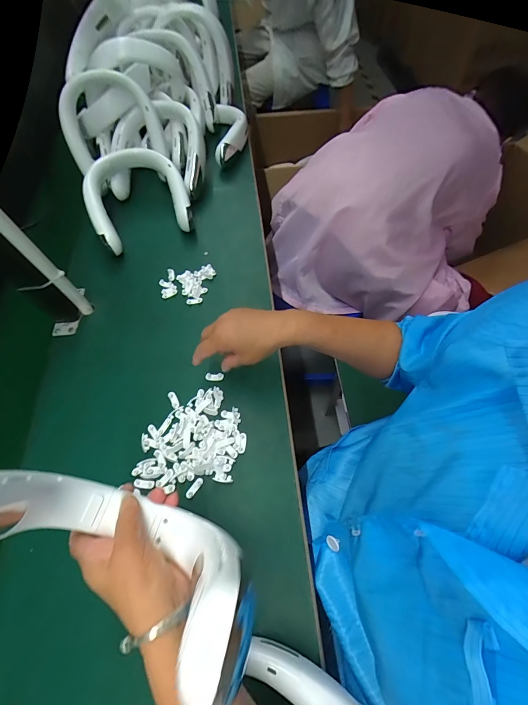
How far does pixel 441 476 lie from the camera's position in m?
0.254

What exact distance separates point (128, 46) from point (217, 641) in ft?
2.985

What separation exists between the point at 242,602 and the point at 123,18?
104.6 centimetres

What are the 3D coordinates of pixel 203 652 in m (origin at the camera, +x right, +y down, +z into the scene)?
(-0.027, 0.135, 0.145)

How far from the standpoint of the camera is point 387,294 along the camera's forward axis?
0.791m

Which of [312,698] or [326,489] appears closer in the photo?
[312,698]

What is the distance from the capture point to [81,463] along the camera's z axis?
471 mm

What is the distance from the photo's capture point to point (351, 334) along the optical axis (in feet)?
1.332

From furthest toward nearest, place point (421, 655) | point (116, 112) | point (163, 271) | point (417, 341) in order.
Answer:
1. point (116, 112)
2. point (163, 271)
3. point (417, 341)
4. point (421, 655)

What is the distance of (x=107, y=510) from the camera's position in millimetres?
305

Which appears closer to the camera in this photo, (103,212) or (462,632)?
(462,632)

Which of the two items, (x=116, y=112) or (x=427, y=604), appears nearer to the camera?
(x=427, y=604)

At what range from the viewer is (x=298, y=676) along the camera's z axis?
30.5 cm

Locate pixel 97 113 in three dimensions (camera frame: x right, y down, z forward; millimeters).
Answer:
(-375, -536, 724)

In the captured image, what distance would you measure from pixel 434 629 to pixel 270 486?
23.7 centimetres

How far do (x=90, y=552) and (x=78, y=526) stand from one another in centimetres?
2.7

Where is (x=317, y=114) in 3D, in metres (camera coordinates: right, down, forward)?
(0.240, -1.061, 1.435)

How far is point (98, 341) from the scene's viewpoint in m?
0.587

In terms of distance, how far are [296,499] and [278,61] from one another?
167.1 cm

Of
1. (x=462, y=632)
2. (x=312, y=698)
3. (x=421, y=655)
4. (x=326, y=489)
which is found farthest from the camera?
(x=326, y=489)

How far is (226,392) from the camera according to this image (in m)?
0.491

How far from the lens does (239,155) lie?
758 millimetres

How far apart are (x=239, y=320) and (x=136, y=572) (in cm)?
27.2
